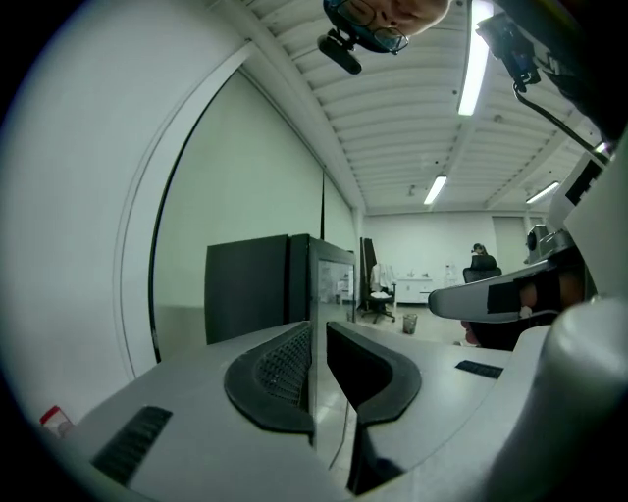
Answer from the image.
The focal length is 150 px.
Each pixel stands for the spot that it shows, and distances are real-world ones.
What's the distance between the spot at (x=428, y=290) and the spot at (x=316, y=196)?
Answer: Looks like 3.63 m.
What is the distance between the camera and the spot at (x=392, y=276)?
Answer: Somewhere near 2.98 m.
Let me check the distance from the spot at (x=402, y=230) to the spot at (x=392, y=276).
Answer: About 1.77 m, straight-line.
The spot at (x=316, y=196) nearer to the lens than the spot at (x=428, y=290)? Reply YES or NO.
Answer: YES.
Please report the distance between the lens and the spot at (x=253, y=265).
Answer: 0.31 m or so.
